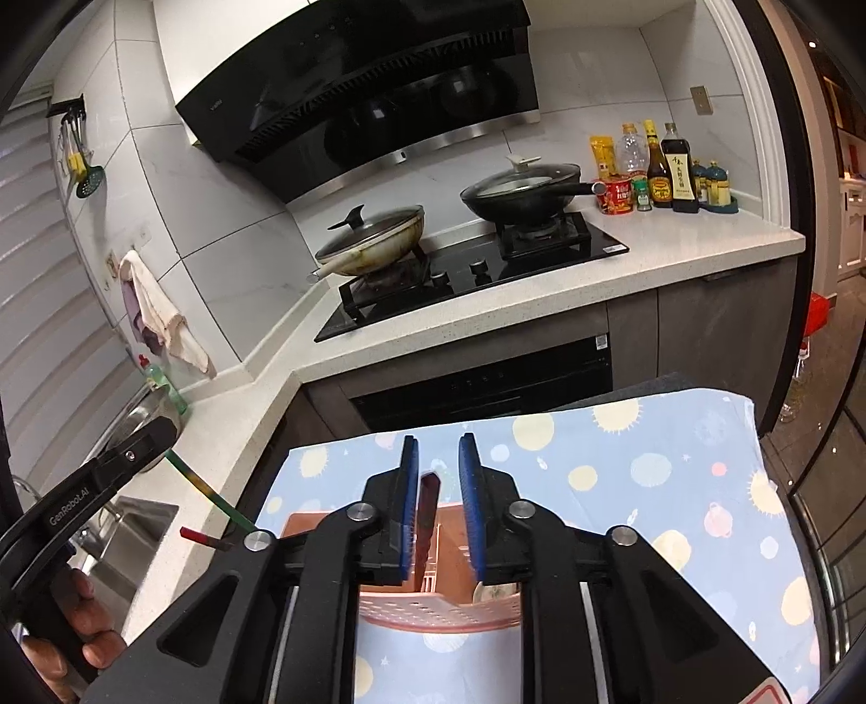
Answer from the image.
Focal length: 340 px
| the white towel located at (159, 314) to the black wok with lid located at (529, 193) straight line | 35.7 inches |
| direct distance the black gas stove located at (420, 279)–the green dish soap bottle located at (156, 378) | 32.6 inches |
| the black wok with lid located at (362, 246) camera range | 29.1 inches |
